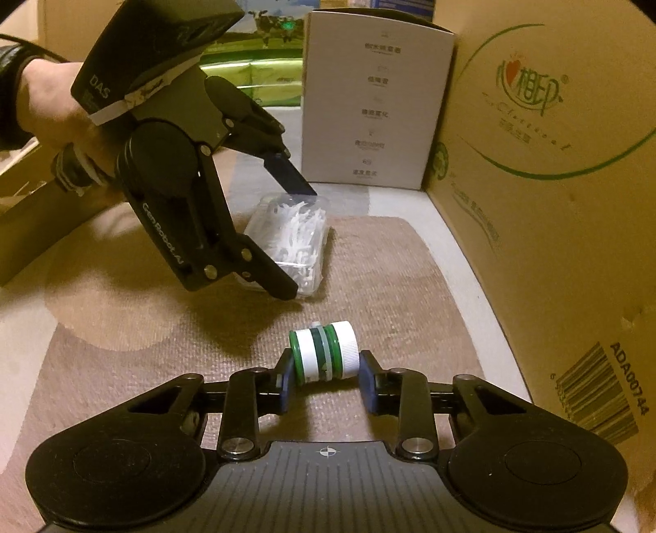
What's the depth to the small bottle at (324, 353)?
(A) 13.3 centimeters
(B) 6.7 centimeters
A
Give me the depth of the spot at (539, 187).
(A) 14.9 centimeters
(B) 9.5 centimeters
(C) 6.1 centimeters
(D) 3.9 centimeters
A
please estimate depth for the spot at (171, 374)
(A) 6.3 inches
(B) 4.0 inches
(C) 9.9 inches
A
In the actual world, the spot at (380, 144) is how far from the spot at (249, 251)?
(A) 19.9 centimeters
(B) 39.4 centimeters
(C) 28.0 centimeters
A
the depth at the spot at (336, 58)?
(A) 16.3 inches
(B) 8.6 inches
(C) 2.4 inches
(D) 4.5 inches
B
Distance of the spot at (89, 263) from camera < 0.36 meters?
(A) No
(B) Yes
B
